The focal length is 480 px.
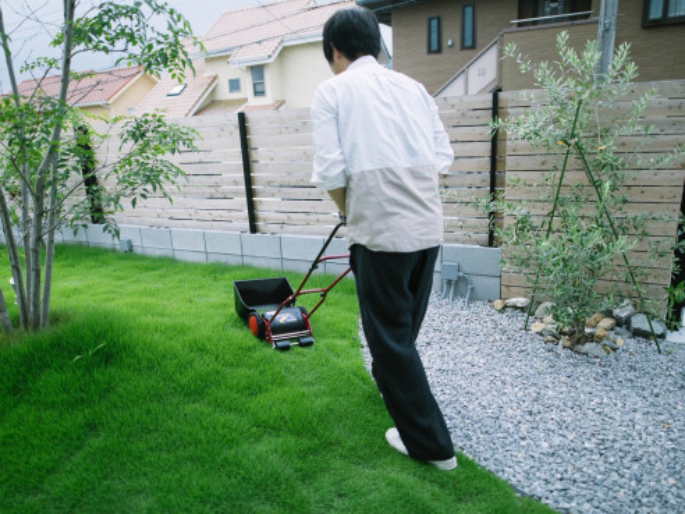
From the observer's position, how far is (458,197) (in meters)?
4.28

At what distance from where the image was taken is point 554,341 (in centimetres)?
355

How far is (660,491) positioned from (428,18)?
1344 centimetres

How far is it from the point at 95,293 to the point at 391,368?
3445mm

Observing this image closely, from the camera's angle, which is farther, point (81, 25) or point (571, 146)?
point (571, 146)

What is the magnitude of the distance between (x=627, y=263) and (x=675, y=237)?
0.43 m

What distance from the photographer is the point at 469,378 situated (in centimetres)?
311

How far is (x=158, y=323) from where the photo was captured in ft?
11.3

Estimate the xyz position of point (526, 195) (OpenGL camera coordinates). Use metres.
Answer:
(1.47, 0.49, -3.93)

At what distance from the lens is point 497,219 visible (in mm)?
4243

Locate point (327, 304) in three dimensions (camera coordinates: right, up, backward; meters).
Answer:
(-0.13, -0.41, -4.19)

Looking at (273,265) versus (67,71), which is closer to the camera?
(67,71)

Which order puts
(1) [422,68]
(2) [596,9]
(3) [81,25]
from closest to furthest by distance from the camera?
(3) [81,25] → (2) [596,9] → (1) [422,68]

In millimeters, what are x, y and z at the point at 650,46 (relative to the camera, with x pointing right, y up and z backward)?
(6246, 4275, -10131)

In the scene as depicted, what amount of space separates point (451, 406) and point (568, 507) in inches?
33.1

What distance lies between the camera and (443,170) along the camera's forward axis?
7.44 ft

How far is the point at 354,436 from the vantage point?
2.39 metres

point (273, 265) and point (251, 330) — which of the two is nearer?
point (251, 330)

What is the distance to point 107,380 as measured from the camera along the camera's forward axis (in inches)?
107

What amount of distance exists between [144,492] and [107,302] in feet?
8.19

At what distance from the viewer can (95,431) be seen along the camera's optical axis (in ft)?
7.75

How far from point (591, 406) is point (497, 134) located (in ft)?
7.46

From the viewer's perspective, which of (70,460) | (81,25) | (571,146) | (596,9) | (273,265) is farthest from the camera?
(596,9)
